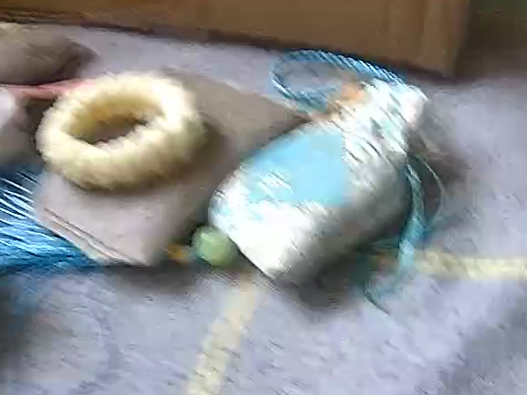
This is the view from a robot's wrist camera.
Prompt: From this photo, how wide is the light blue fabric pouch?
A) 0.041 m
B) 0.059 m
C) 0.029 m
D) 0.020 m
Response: A) 0.041 m

